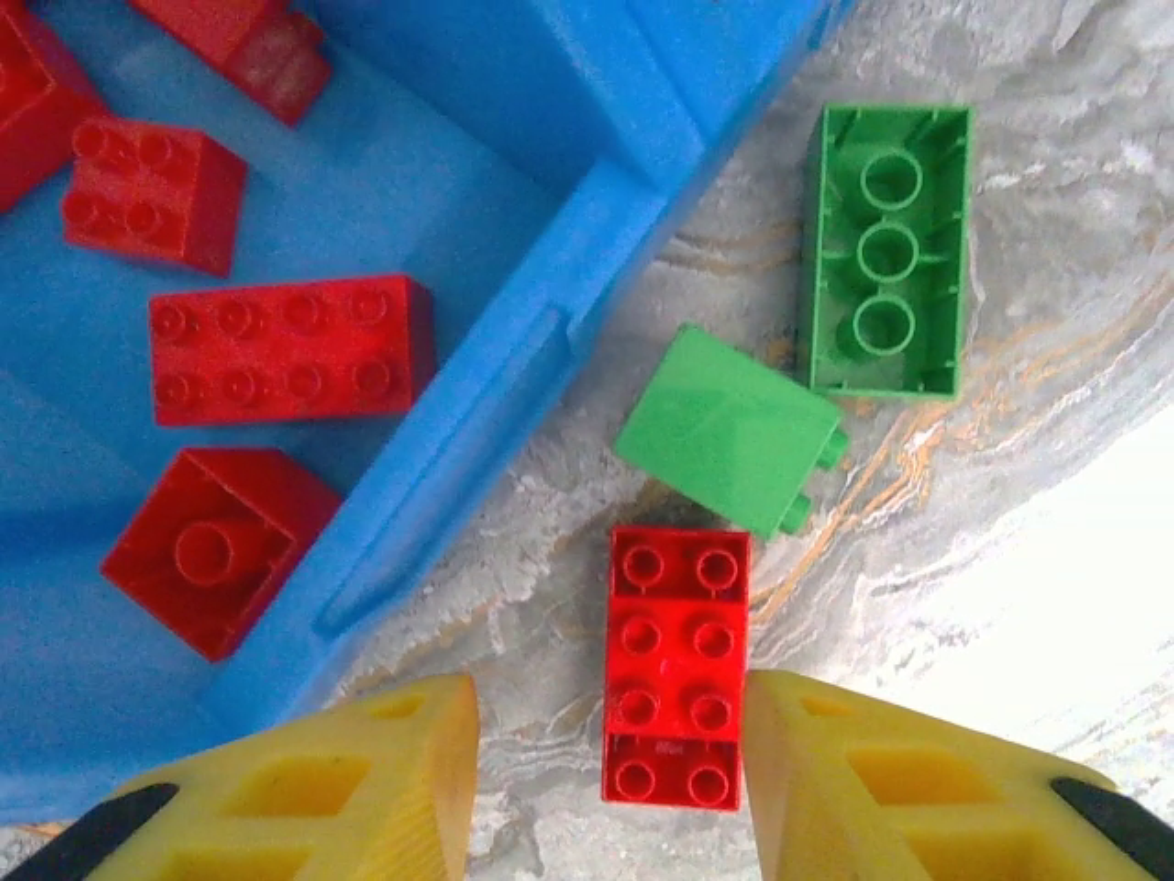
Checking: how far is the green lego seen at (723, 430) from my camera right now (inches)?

5.9 inches

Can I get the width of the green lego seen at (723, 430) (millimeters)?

38 millimeters

